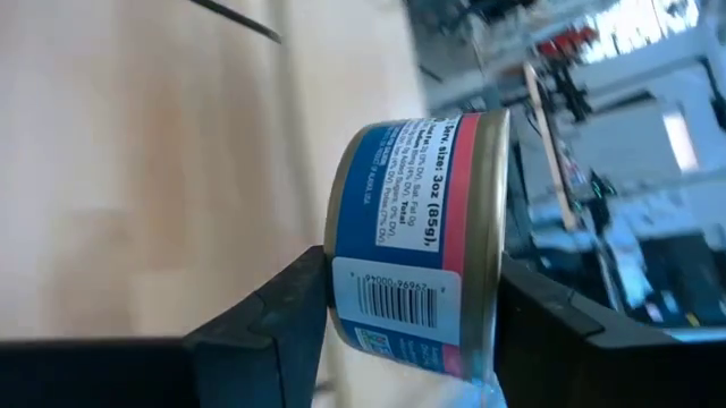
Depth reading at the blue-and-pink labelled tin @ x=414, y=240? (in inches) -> 3.3 inches
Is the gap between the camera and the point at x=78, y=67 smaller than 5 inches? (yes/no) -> No
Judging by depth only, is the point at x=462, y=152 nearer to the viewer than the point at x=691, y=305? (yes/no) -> Yes
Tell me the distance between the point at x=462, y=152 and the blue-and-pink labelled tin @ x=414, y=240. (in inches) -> 0.9 inches
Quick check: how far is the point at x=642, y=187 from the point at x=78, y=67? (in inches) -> 130.5 inches
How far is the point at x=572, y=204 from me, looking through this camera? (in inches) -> 99.0 inches
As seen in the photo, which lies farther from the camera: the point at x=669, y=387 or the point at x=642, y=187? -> The point at x=642, y=187
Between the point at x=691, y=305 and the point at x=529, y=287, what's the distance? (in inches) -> 126.3 inches
